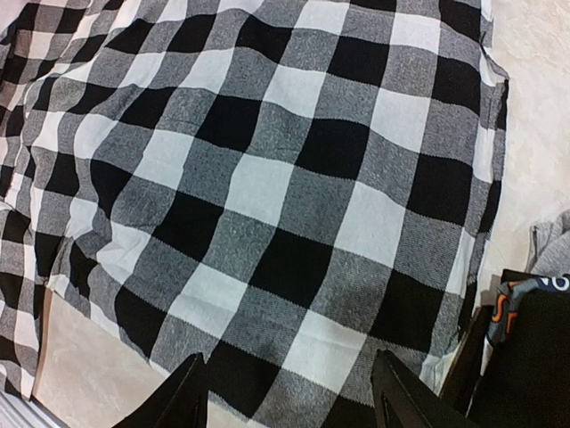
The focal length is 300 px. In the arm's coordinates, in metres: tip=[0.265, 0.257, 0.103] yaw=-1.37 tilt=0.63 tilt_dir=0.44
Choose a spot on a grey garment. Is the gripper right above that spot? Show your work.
Grey garment: at (549, 258)
Where the gripper would land: (311, 328)
Gap right in the image ≈ 0.156 m
Gap up in the image ≈ 0.028 m
Image right, in the arm's axes = (cos(yaw), sin(yaw)) = (cos(-1.37), sin(-1.37)) = (0.199, -0.980)
Image up, in the arm's axes = (-sin(yaw), cos(yaw)) = (0.980, 0.199)
Move = gap right × image right + gap up × image up = 0.156 × (0.199, -0.980) + 0.028 × (0.980, 0.199) = (0.058, -0.147) m
New position = tip + move = (0.265, 0.257) + (0.058, -0.147) = (0.323, 0.110) m
Length of the move = √(0.058² + (-0.147)²) = 0.158 m
Lined up (within 0.02 m)? 0.158 ≥ 0.02, so no
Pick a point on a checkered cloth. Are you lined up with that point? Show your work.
Checkered cloth: at (254, 185)
Where the gripper would land: (311, 328)
Gap right in the image ≈ -0.035 m
Gap up in the image ≈ 0.089 m
Image right, in the arm's axes = (cos(yaw), sin(yaw)) = (cos(-1.37), sin(-1.37)) = (0.199, -0.980)
Image up, in the arm's axes = (-sin(yaw), cos(yaw)) = (0.980, 0.199)
Move = gap right × image right + gap up × image up = -0.035 × (0.199, -0.980) + 0.089 × (0.980, 0.199) = (0.080, 0.052) m
New position = tip + move = (0.265, 0.257) + (0.080, 0.052) = (0.345, 0.309) m
Length of the move = √(0.080² + 0.052²) = 0.095 m
Lined up (within 0.02 m)? 0.095 ≥ 0.02, so no
